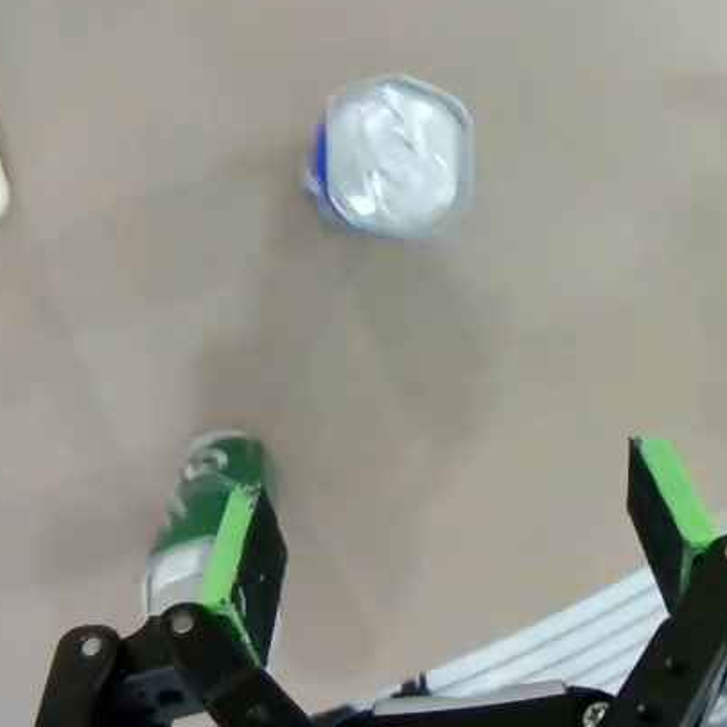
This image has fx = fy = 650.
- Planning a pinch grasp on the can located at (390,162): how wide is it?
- around 5.4 centimeters
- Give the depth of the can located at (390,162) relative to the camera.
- around 20.5 centimeters
